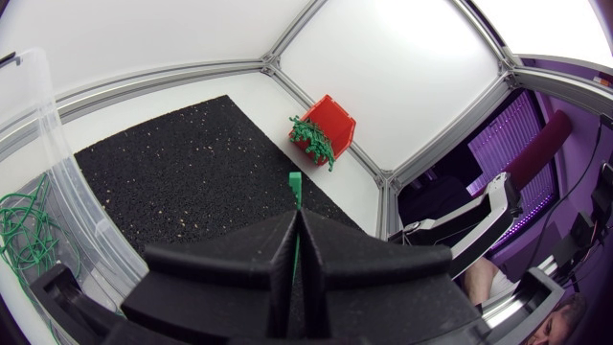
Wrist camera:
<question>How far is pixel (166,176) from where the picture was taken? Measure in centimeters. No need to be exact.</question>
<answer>30 centimeters.</answer>
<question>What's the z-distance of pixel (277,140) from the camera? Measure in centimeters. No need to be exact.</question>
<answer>59 centimeters.</answer>
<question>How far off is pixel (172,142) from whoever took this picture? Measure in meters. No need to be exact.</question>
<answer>0.34 meters.</answer>
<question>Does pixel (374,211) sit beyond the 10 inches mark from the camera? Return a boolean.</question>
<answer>True</answer>
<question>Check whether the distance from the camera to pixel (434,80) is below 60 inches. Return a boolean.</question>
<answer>True</answer>
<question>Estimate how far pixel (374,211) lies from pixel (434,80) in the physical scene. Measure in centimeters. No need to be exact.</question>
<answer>53 centimeters.</answer>
